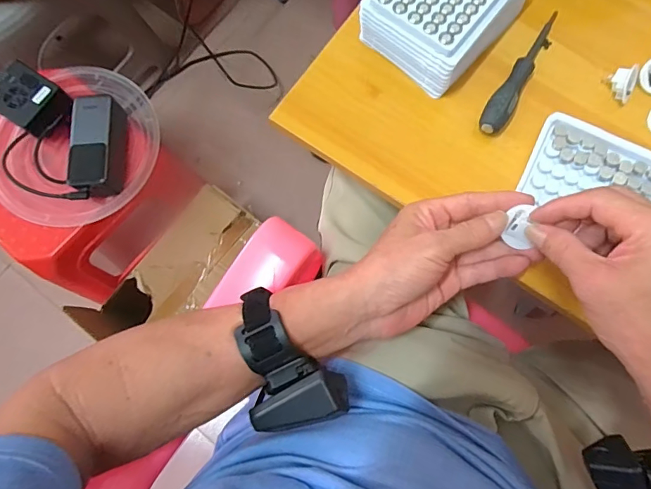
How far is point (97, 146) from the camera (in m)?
0.58
